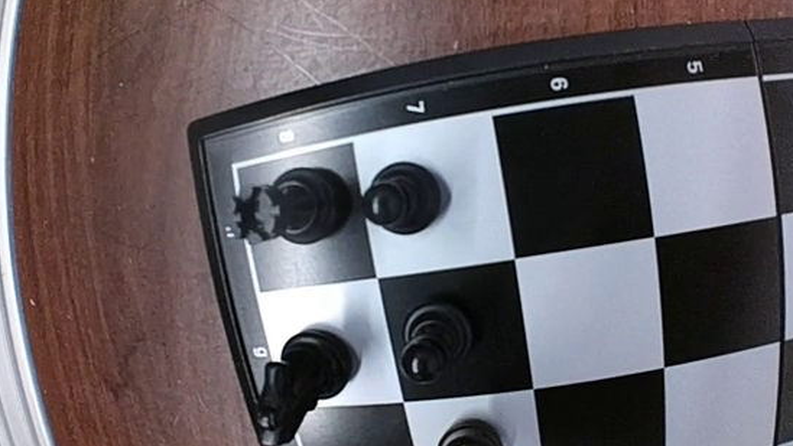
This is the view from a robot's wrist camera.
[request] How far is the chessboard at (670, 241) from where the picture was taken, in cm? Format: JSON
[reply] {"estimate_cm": 10.2}
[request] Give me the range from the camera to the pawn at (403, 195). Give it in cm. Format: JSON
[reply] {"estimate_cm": 10.0}
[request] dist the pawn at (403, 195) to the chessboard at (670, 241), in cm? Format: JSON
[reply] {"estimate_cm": 5.9}
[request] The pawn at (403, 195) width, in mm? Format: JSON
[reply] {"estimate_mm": 16}
